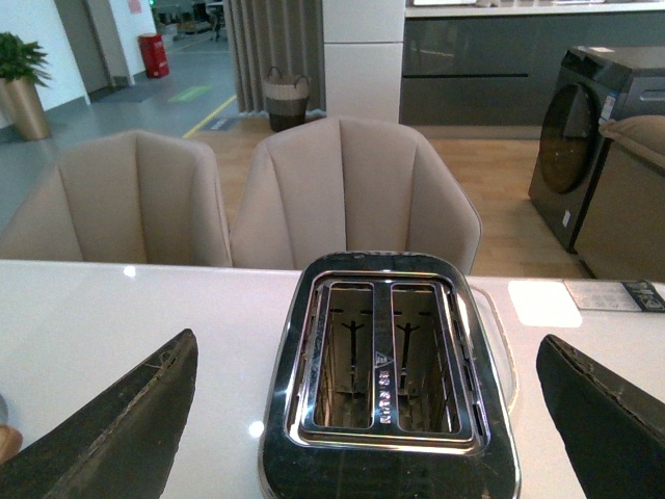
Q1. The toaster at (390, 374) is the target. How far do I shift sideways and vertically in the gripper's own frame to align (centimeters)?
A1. The gripper should go 3.1 cm to the right and 14.1 cm down.

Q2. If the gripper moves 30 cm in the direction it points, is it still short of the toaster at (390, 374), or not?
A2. nope

